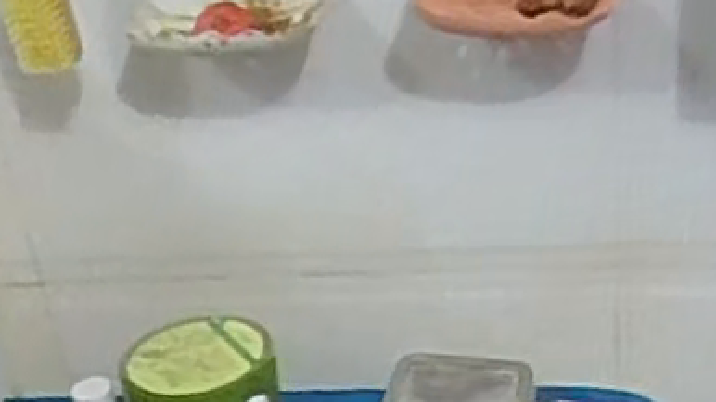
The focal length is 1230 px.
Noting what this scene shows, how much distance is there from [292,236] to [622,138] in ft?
0.820

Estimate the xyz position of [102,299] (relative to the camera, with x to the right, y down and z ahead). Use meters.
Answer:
(-0.198, 0.077, 0.965)

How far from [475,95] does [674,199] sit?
0.154 metres

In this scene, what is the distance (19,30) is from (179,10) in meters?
0.109

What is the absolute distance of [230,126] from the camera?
88.9 cm

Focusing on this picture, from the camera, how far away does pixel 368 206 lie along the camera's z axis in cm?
89.1

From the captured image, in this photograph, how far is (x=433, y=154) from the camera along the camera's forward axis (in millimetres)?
867

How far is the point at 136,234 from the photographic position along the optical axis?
3.101ft

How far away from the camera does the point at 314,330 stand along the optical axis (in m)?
0.931

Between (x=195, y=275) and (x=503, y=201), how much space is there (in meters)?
0.249

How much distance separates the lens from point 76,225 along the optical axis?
3.087 feet

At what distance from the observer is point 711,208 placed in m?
0.842

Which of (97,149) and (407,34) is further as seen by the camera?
(97,149)

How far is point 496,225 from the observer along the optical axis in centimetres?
87.6

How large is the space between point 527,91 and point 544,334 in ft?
0.595

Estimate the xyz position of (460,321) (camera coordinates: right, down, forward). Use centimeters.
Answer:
(7.6, 8.9, 90.6)

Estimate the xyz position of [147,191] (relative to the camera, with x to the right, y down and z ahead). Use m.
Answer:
(-0.156, -0.006, 0.930)

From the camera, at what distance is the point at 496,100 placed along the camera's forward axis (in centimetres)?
84.4

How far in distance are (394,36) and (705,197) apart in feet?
0.785

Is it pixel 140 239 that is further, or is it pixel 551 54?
pixel 140 239
